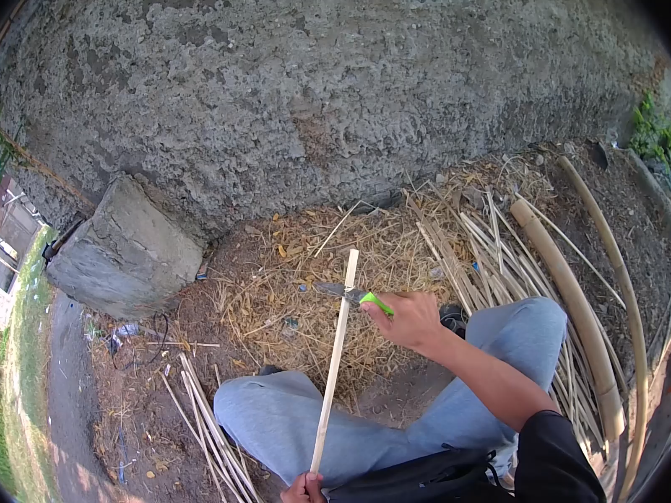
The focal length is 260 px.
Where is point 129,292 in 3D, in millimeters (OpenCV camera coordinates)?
(-877, 175, 841)

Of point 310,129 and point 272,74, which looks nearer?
point 272,74

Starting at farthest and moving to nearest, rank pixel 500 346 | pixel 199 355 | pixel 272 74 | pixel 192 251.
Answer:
pixel 192 251 > pixel 199 355 > pixel 272 74 > pixel 500 346

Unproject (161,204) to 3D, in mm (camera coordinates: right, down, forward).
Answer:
(-682, -186, 841)

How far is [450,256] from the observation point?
0.883 m

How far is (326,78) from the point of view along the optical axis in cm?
64.1

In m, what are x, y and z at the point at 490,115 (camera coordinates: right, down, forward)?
(0.649, -0.561, 0.821)

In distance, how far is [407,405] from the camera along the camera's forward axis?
2.303ft

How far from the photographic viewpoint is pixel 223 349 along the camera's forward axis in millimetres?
889

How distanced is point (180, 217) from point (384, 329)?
0.948 meters

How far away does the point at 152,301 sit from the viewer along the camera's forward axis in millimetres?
927

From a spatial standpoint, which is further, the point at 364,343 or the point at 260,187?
the point at 260,187

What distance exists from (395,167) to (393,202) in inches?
8.08

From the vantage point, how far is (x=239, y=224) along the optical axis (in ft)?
3.459

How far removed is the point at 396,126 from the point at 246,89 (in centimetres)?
52.5

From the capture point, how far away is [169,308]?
0.994 meters

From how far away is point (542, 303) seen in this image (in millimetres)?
323

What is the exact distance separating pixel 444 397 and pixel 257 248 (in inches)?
33.66

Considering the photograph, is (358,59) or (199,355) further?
(199,355)

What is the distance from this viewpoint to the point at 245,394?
37.4 centimetres

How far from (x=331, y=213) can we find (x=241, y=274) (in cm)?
44.6

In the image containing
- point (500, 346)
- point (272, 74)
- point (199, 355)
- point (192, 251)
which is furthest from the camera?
point (192, 251)

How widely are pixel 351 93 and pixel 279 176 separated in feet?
1.324
